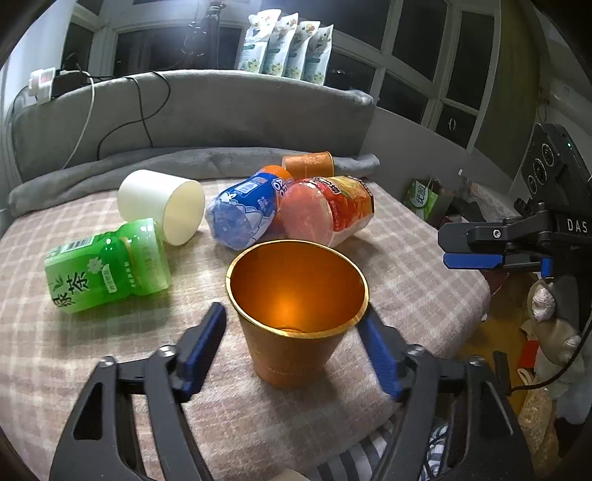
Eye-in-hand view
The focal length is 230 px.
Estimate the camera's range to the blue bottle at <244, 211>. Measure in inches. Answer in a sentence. From the viewpoint of this photo, the blue bottle at <244, 211> is 8.4 in away.
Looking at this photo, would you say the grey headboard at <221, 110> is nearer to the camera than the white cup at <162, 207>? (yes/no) no
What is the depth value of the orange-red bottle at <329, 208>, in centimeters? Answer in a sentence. The orange-red bottle at <329, 208> appears at a camera distance of 21.8 cm.
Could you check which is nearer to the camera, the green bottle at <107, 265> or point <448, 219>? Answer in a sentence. In the comparison between the green bottle at <107, 265> and point <448, 219>, the closer to the camera is the green bottle at <107, 265>.
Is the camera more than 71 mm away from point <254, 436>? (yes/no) yes
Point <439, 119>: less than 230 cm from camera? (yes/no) yes
